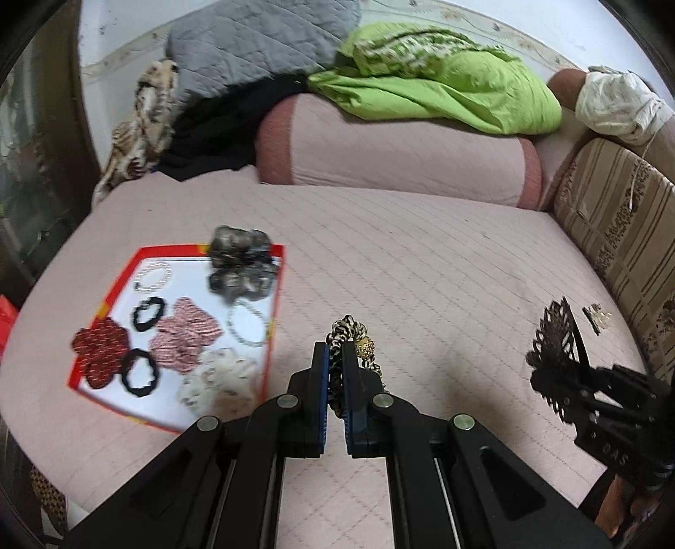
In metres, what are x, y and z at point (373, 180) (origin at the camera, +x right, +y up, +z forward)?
(0.090, 0.244, 0.581)

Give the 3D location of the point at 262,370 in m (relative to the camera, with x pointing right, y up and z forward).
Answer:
(-0.075, -0.090, 0.248)

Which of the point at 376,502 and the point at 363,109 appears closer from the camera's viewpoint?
the point at 376,502

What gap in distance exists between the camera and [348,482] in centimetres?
17.9

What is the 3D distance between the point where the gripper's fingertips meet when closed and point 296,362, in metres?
0.153

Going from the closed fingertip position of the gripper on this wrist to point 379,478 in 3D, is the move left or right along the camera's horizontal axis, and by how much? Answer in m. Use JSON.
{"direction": "right", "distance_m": 0.040}

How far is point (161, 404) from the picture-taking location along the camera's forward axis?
0.206m

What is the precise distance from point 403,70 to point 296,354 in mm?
655

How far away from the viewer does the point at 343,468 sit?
0.622 ft

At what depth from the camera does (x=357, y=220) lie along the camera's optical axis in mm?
461

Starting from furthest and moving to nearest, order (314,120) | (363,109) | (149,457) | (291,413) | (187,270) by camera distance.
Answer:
1. (314,120)
2. (363,109)
3. (187,270)
4. (149,457)
5. (291,413)

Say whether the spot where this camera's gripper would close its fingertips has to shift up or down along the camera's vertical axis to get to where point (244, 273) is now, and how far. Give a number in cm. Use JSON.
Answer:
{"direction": "up", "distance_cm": 4.5}

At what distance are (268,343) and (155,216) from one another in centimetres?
43.7

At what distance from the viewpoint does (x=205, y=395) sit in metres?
0.183

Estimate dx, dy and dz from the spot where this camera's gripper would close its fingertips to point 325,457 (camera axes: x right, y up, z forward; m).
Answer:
(-0.009, -0.123, 0.066)

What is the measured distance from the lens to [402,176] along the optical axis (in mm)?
570

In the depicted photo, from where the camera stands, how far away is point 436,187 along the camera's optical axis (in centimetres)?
57.9

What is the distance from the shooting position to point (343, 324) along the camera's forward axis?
130 millimetres

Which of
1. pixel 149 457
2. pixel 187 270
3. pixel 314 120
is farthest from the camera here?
pixel 314 120

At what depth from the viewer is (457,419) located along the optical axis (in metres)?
0.063

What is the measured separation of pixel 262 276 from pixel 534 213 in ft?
2.407

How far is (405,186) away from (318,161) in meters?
0.218

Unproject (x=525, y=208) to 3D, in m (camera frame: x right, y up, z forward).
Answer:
(0.556, 0.216, 0.587)

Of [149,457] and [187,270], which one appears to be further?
[187,270]

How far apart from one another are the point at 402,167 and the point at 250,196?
0.355 meters

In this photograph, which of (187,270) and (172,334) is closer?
(172,334)

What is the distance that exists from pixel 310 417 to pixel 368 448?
0.068 ft
